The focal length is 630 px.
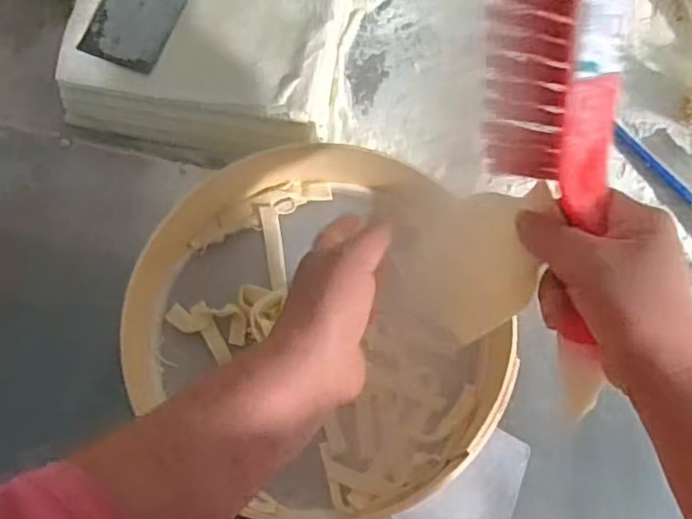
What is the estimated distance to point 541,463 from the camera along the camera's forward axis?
52.4cm

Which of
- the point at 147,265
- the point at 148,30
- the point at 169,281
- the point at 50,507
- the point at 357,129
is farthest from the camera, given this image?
the point at 357,129

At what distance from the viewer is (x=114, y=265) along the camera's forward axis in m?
0.589

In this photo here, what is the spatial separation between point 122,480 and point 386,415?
10.31 inches

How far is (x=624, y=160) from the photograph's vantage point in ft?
2.162

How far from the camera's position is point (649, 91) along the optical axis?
26.40 inches

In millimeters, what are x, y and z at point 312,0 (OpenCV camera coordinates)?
(-33, -256, 611)

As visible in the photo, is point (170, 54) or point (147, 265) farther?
point (170, 54)

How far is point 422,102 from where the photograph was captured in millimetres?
676

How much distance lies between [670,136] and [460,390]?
367 mm

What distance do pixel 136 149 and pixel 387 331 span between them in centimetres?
30.5

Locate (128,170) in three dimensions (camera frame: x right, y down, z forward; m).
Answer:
(-0.206, -0.085, 0.594)

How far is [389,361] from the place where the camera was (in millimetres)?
537

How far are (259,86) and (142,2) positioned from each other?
0.152 m

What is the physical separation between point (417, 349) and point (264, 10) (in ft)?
1.159

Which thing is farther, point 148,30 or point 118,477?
point 148,30

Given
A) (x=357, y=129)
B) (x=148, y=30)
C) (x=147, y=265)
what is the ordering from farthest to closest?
(x=357, y=129) > (x=148, y=30) > (x=147, y=265)

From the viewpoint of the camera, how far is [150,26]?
0.593 m

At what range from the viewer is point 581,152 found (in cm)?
32.4

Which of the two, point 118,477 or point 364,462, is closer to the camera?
point 118,477

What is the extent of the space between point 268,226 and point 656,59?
48.2 centimetres

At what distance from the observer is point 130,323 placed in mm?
477

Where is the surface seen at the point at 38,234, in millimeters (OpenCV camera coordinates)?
(-278, -23, 567)
